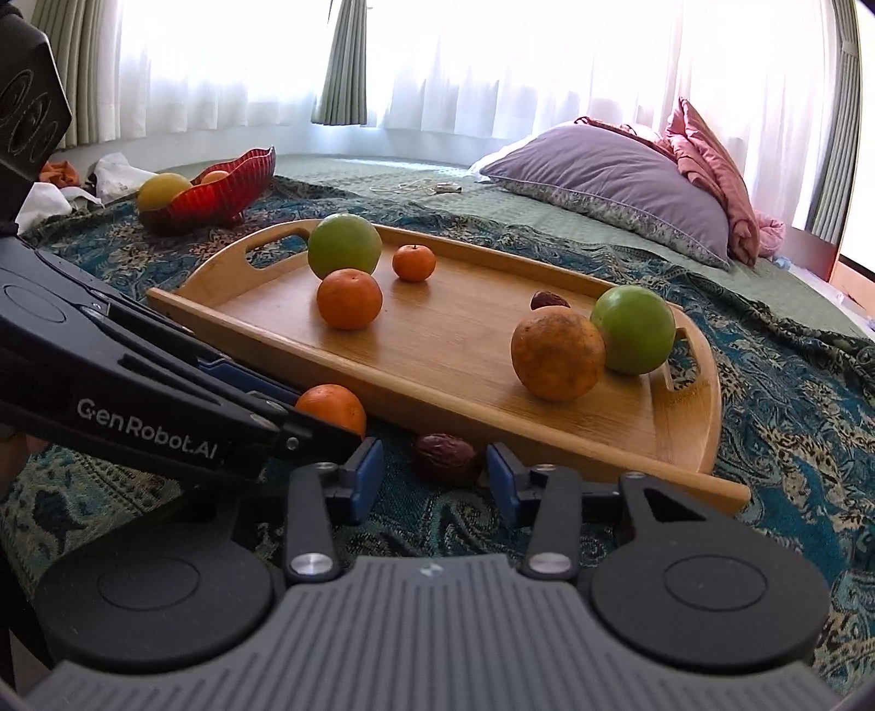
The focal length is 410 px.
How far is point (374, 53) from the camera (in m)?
1.464
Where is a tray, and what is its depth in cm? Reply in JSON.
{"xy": [430, 366], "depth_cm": 22.9}
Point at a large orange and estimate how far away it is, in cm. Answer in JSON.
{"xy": [332, 403], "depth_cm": 16.0}
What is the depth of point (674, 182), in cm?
76.9
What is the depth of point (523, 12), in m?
1.209
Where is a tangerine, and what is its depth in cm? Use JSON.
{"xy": [348, 295], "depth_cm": 23.4}
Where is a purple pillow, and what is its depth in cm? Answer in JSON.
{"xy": [584, 169], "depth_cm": 86.5}
